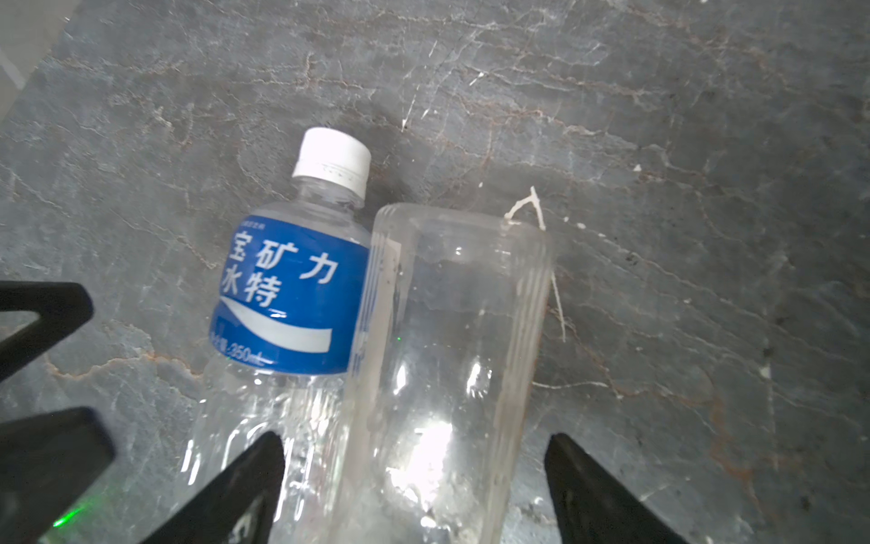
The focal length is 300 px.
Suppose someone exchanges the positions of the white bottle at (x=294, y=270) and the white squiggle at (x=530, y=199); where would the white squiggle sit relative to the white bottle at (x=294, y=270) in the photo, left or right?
left
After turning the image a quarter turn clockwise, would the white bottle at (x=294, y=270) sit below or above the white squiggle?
above
